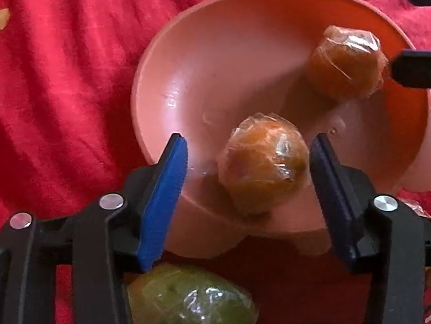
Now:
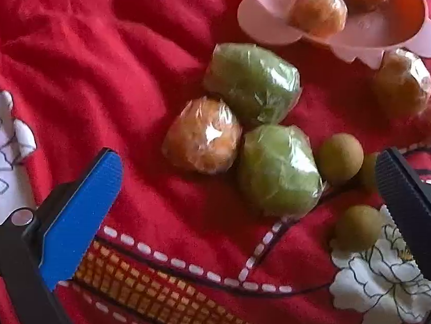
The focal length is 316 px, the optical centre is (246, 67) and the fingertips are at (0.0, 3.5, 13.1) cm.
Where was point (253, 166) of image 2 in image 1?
out of view
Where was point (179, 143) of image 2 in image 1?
out of view
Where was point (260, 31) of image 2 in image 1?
[184, 245]
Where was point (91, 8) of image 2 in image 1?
out of view
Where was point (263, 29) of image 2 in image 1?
[187, 239]
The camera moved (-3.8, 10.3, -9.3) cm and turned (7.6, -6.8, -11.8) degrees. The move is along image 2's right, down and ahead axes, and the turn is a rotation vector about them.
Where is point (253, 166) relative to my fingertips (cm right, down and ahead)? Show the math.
In image 1: out of view, so can't triangulate
Depth by eye ≈ 14.7 cm
Right of the camera ≈ 0.3 cm
Down from the camera ≈ 4.8 cm
Offset = (right, down, depth) - fingertips = (0.3, 4.8, 14.7) - (0.0, 3.5, 13.1) = (0.3, 1.3, 1.6) cm
If I closed now, would that point be between the fingertips? maybe
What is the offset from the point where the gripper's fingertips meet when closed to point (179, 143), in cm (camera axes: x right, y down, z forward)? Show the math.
In image 1: out of view, so can't triangulate
Depth by eye ≈ 14.5 cm
Right of the camera ≈ -3.2 cm
Down from the camera ≈ 3.6 cm
Offset = (right, down, depth) - fingertips = (-3.2, 3.6, 14.5) - (0.0, 3.5, 13.1) = (-3.2, 0.1, 1.4) cm
If I closed now, would that point be between the fingertips? maybe
